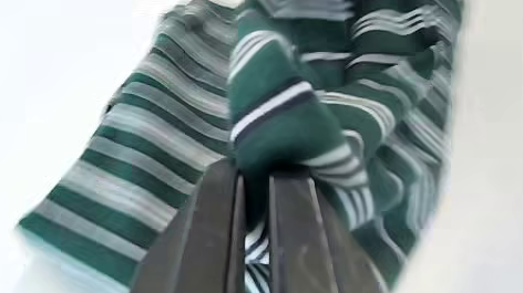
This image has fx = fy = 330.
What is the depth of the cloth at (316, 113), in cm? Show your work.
True size ≈ 20.1 cm
Endpoints: (170, 11), (437, 197)
Apparent size = √((437 - 170)² + (197 - 11)²) = 325 px
Depth = focal length · true size / apparent size = 330 · 20.1 / 325 = 20.4 cm
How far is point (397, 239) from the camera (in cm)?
13.9
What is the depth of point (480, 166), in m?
0.168
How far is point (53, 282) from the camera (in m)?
0.148
